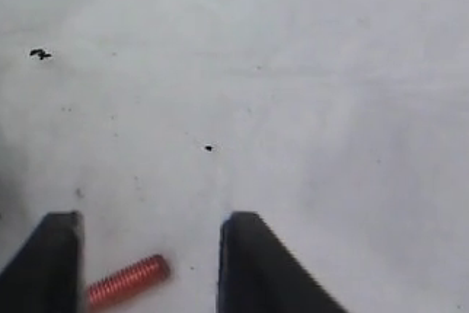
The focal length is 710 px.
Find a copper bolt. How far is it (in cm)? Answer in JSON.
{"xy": [144, 274], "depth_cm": 23.8}
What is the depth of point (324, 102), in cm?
24.4
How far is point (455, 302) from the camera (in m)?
0.22
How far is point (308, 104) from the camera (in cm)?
24.5
